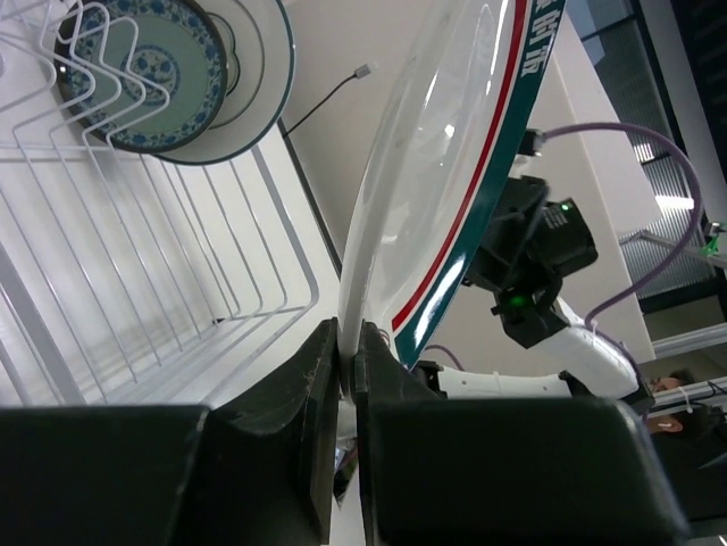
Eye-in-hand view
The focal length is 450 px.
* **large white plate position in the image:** x=454, y=172
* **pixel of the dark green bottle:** no dark green bottle in view
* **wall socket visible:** false
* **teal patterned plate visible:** true
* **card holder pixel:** not found
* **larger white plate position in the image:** x=256, y=68
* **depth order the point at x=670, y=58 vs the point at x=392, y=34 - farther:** the point at x=670, y=58
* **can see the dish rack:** true
